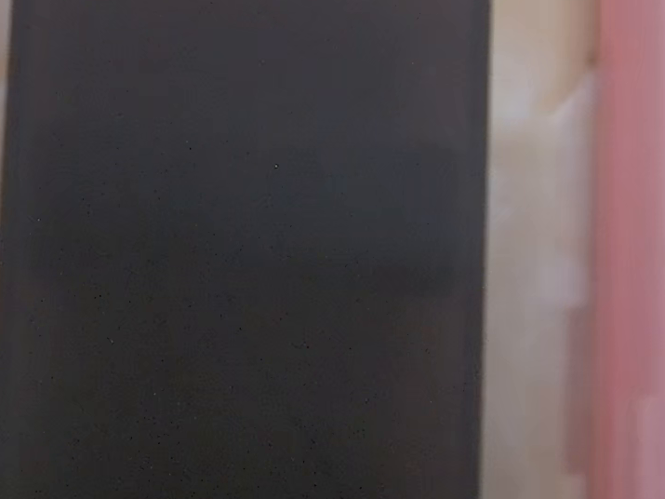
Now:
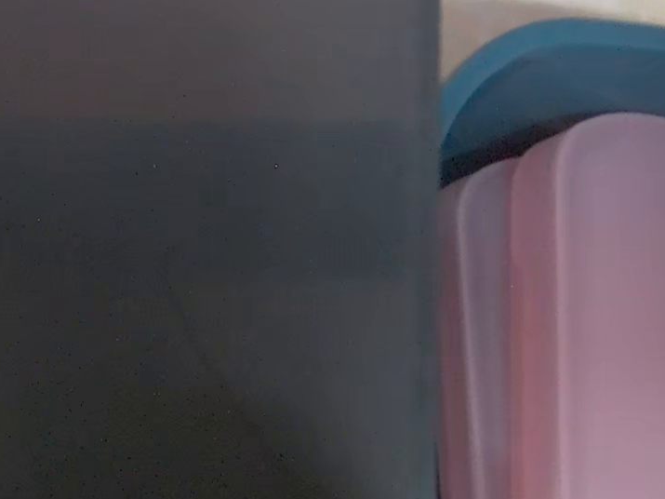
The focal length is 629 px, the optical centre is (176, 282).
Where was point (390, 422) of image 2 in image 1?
moved
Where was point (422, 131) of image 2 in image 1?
moved
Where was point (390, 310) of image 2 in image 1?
moved
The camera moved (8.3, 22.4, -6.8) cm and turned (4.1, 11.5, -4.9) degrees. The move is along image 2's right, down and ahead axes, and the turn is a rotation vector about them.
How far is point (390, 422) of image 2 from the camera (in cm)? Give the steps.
In image 1: it moved, so can't triangulate
Depth by eye ≈ 8.4 cm
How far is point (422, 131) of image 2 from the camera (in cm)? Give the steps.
In image 1: it moved, so can't triangulate
Depth by eye ≈ 8.5 cm
